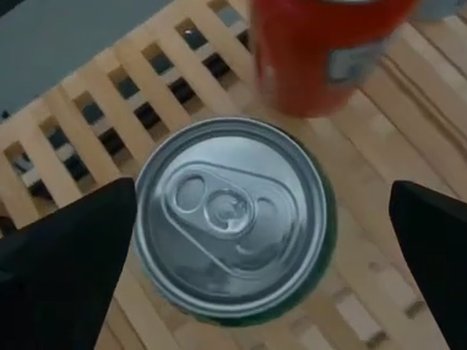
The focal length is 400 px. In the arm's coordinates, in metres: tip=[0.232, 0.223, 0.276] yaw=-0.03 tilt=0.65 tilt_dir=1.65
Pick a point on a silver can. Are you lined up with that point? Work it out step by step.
Silver can: pixel (237, 225)
Spot straight below the gripper: (269, 202)
Error right in the image ≈ -0.009 m
Error up in the image ≈ -0.006 m
Image right, in the arm's axes = (cos(yaw), sin(yaw)) = (cos(-0.03), sin(-0.03)) = (1.000, -0.030)
Image up, in the arm's axes = (-sin(yaw), cos(yaw)) = (0.030, 1.000)
Move = error right × image right + error up × image up = -0.009 × (1.000, -0.030) + (-0.006) × (0.030, 1.000) = (-0.009, -0.006) m
Target = tip + move = (0.232, 0.223) + (-0.009, -0.006) = (0.223, 0.217) m
Length of the move = √((-0.009)² + (-0.006)²) = 0.011 m
Lined up (within 0.02 m)? 0.011 < 0.02, so yes
